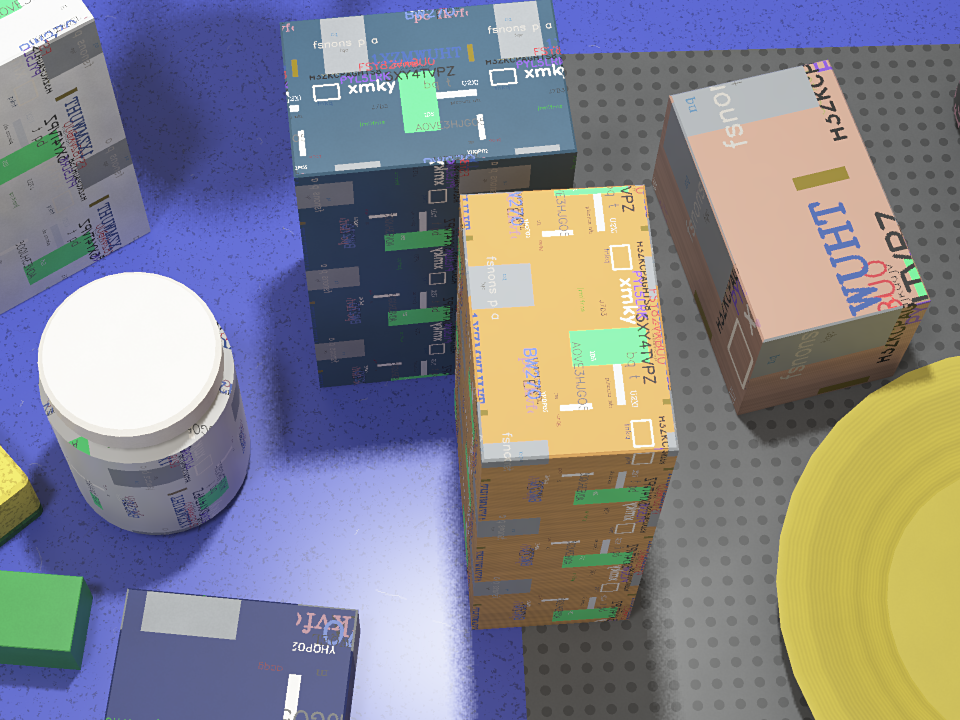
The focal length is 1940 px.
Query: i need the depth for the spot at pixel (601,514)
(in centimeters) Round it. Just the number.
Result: 66
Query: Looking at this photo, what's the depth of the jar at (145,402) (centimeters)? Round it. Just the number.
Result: 70
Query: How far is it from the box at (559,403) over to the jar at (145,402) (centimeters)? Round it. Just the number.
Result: 16
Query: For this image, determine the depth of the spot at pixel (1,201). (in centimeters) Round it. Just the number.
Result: 76
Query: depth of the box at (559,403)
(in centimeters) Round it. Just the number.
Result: 62
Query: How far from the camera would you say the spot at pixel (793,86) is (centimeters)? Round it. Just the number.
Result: 80
